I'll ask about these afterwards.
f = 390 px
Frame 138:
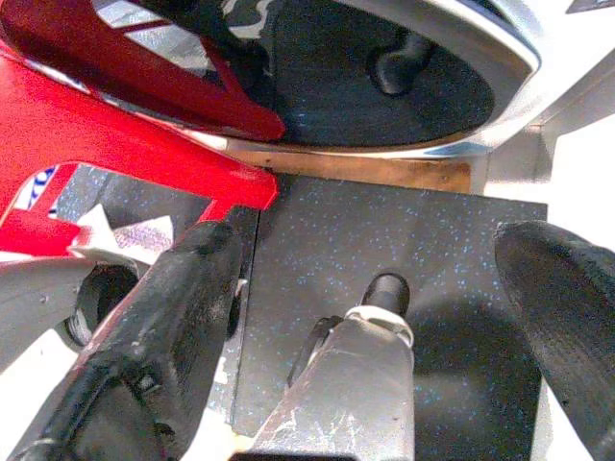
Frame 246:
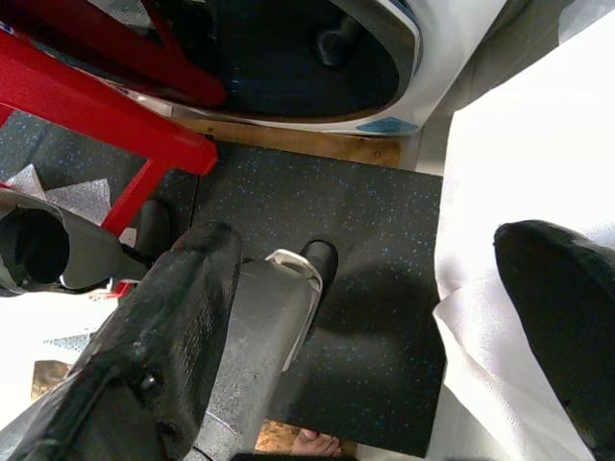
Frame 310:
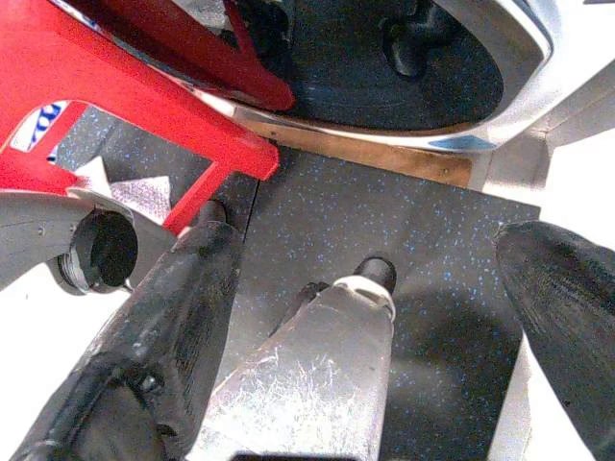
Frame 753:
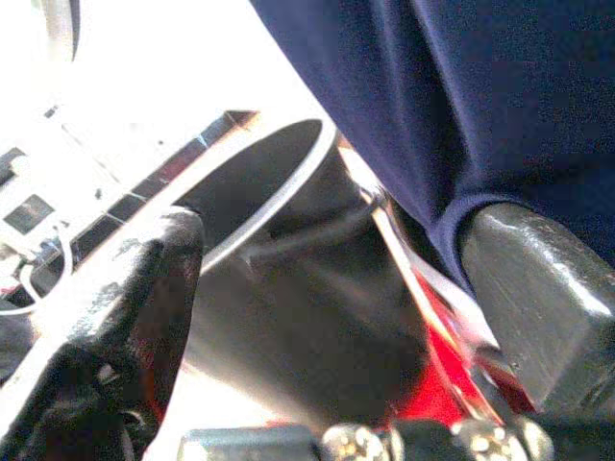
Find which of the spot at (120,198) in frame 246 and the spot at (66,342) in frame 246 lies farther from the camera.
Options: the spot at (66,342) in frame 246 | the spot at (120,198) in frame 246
the spot at (66,342) in frame 246
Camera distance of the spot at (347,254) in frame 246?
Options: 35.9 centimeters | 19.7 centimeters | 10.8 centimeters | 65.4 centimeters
65.4 centimeters
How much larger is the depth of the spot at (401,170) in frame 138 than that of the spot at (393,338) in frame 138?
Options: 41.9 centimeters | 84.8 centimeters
41.9 centimeters
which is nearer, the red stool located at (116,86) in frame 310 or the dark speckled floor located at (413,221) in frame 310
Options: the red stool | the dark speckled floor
the red stool
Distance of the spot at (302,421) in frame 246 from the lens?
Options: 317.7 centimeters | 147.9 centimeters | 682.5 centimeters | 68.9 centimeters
68.9 centimeters
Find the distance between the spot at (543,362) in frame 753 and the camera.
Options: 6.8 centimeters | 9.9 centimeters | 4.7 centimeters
6.8 centimeters
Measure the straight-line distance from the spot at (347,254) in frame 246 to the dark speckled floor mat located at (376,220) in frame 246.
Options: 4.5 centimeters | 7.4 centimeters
7.4 centimeters
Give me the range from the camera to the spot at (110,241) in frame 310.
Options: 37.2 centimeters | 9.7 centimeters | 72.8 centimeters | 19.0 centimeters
37.2 centimeters
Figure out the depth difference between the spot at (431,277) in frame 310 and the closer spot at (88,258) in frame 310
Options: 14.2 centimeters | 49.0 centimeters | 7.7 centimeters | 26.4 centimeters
26.4 centimeters
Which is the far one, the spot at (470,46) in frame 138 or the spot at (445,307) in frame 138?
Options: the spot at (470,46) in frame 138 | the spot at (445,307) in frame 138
the spot at (445,307) in frame 138
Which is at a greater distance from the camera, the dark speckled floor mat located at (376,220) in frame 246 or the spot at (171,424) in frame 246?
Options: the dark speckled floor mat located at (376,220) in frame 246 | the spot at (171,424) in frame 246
the dark speckled floor mat located at (376,220) in frame 246
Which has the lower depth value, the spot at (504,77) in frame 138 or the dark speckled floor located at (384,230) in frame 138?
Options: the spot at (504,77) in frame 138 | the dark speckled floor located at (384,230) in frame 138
the spot at (504,77) in frame 138
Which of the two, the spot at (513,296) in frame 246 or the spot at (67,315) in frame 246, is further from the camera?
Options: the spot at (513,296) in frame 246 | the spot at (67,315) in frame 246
the spot at (67,315) in frame 246
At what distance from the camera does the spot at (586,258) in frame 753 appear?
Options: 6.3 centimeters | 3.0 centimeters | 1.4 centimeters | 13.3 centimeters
6.3 centimeters
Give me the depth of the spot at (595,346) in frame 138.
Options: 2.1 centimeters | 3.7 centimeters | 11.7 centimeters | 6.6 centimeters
6.6 centimeters
